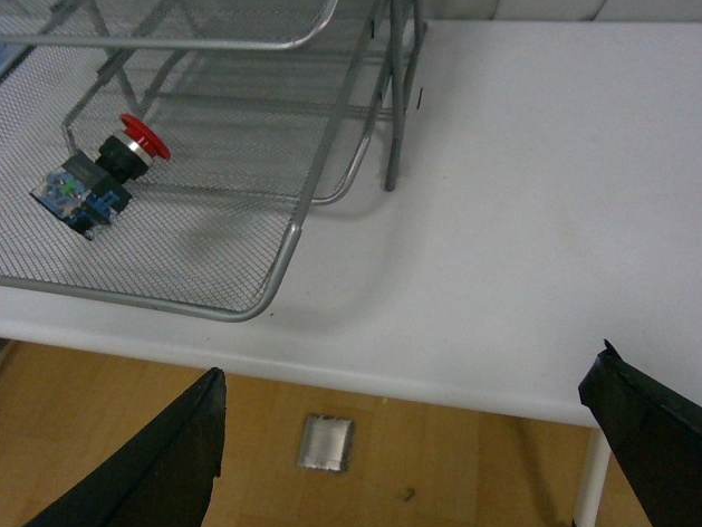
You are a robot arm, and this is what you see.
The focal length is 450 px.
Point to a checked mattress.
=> checked mattress not found
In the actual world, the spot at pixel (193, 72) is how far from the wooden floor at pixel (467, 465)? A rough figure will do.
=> around 92 cm
